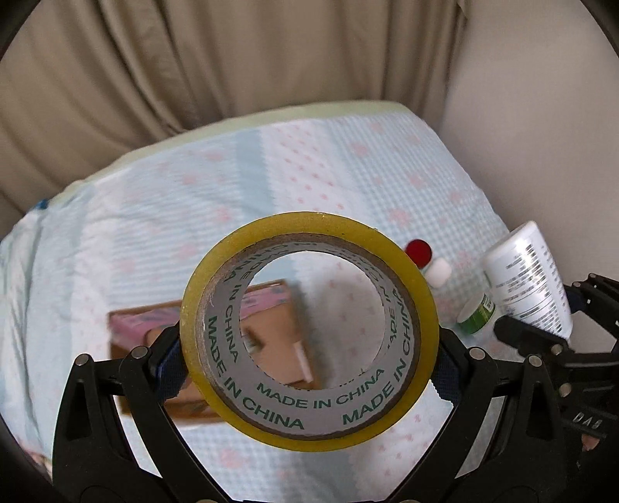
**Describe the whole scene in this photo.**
A black gripper holds a yellow roll of tape above a surface covered with a pale blue and white patterned cloth. Behind the roll is an open cardboard box, and on the right another black gripper is at a white bottle, with a few small items nearby. Beige curtains hang at the back, beside a plain wall.

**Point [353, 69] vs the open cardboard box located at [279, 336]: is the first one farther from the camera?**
Yes

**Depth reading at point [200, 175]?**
Around 0.558 m

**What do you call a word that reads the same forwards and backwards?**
A palindrome

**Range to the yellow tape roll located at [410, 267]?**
Around 0.081 m

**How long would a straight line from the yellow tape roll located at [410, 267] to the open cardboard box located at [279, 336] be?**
Around 0.324 m

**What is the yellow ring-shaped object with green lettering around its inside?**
A roll of tape

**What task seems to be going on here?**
Grippers are picking up items, including a roll of tape, possibly to pack them into the cardboard box.

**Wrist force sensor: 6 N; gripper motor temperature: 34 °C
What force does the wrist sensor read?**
The wrist force sensor reads 6 N.

